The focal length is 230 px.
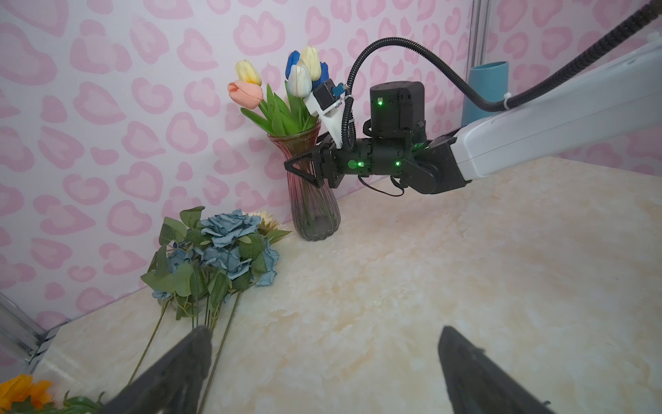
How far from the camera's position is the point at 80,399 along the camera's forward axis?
28.7 cm

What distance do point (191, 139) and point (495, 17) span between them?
82.2 cm

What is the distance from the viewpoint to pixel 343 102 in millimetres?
363

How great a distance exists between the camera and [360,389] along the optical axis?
0.260 meters

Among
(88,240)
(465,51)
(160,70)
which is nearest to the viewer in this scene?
(160,70)

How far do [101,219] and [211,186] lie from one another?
20.1 centimetres

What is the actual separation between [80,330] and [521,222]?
0.825 m

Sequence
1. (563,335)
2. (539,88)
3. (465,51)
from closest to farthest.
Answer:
(539,88) → (563,335) → (465,51)

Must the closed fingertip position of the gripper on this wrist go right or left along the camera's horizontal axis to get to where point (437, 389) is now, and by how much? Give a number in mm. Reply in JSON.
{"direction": "right", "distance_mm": 123}

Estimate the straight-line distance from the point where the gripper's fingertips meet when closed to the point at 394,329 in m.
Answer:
0.255

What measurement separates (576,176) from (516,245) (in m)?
0.273

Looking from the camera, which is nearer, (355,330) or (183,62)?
(355,330)

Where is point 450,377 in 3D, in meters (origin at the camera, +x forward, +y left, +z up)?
(0.085, -0.047, -0.059)

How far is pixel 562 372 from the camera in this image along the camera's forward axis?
236 millimetres

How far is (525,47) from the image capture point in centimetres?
59.0

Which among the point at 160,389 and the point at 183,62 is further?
the point at 183,62

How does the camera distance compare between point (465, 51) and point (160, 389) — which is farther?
point (465, 51)

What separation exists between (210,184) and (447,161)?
1.487ft

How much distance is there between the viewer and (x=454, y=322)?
0.298m

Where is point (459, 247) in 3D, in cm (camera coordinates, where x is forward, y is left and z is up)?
(39.8, -23.7, -6.5)

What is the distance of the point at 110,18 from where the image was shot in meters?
0.359

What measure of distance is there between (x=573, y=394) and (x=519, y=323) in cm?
7.0

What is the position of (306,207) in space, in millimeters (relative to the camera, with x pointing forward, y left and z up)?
(473, 32, -1)

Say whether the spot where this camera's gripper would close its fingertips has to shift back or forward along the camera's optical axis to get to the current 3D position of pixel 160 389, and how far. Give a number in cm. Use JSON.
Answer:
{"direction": "back", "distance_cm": 2.7}

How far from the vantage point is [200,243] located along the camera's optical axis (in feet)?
1.182

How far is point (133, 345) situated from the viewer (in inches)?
14.64

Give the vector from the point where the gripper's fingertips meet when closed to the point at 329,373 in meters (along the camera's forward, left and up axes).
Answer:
(0.186, -0.010, -0.137)
